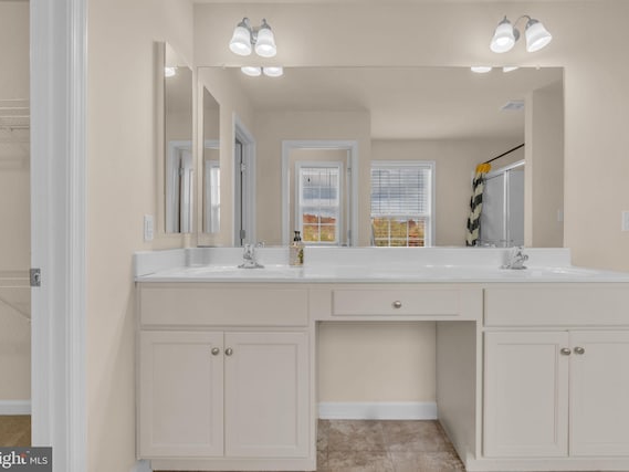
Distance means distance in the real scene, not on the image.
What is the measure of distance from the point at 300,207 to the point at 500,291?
1.09 m

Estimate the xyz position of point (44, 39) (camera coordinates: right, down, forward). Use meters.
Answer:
(-0.79, -0.58, 1.20)

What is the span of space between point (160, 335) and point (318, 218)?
0.98m

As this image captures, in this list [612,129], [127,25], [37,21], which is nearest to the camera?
[37,21]

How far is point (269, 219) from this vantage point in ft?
7.16

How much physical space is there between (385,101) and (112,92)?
135 cm

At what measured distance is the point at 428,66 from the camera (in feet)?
7.02

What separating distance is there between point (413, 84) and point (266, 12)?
2.94 ft

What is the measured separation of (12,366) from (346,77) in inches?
97.6

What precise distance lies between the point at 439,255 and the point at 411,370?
2.13 feet

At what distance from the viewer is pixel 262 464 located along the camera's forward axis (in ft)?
5.37

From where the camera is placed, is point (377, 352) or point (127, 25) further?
point (377, 352)

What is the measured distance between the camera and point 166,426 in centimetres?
158

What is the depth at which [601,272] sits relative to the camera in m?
1.75

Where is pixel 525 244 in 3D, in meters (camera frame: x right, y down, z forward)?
(1.14, 0.05, 2.10)

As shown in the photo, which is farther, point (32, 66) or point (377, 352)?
point (377, 352)

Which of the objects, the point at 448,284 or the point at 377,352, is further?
the point at 377,352

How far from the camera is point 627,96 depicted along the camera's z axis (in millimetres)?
2052

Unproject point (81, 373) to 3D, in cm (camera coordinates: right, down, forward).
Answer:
(-71, 42, 124)

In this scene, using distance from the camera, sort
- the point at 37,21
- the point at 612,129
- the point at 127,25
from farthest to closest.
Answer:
the point at 612,129, the point at 127,25, the point at 37,21

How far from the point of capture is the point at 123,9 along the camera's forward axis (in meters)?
1.47

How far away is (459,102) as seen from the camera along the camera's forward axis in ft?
7.02

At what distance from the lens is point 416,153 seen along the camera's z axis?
213 cm
